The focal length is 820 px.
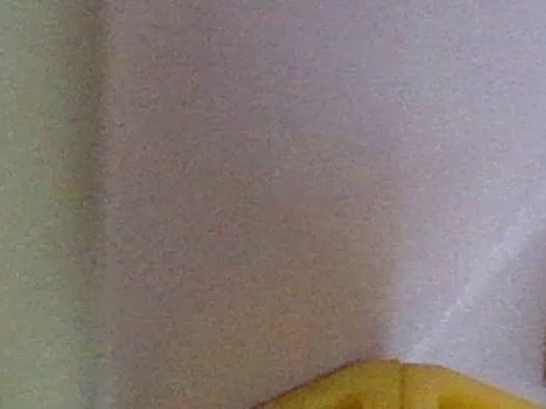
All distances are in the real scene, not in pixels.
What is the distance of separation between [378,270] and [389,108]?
0.020 metres

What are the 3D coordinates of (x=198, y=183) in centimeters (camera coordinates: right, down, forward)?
(-0.7, -0.2, 7.9)

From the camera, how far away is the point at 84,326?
0.245 ft

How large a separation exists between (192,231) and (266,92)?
0.016 metres

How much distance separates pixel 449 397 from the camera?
0.084m

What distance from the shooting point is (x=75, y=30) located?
68 millimetres

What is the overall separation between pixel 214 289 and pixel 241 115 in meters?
0.017

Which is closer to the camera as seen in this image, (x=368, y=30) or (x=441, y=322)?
(x=368, y=30)

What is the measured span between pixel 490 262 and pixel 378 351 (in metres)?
0.024

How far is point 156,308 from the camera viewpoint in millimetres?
79

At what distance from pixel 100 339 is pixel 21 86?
24mm

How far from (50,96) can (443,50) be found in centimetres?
5.2

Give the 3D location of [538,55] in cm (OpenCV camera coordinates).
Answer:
(3.9, -2.2, 11.5)

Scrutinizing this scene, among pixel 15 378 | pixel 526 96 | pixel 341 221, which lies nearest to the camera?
pixel 15 378

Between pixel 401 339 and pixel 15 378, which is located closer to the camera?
pixel 15 378

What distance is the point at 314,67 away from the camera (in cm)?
8.6

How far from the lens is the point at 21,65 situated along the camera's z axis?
66 millimetres

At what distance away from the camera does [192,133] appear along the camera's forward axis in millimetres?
78

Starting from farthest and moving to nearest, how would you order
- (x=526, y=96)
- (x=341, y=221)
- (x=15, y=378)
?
(x=526, y=96), (x=341, y=221), (x=15, y=378)

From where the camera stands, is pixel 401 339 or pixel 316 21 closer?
pixel 316 21

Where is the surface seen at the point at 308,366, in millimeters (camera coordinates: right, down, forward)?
(4, 18, 94)

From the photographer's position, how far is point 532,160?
119 millimetres

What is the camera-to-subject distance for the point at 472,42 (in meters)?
0.104
